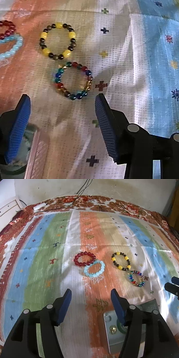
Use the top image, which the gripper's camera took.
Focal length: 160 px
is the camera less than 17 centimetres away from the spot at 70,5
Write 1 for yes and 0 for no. 0
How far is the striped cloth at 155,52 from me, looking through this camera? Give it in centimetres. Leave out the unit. 27.8
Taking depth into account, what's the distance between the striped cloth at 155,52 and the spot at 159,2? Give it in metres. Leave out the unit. 0.171
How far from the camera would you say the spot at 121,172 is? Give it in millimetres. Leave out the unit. 194
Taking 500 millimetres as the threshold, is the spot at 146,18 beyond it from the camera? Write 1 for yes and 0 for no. 0
